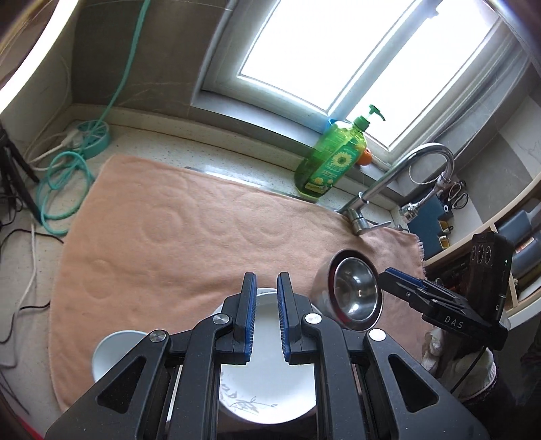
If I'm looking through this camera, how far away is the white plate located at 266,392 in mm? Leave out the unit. 207
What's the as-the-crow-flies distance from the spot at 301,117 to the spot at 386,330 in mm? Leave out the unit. 611
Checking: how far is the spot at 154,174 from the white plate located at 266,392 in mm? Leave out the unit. 387
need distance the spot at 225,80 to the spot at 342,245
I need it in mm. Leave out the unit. 506
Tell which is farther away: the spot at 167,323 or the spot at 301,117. spot at 301,117
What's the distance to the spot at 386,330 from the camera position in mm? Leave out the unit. 380
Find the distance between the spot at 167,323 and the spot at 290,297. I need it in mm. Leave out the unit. 214
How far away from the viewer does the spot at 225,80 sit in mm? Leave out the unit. 441
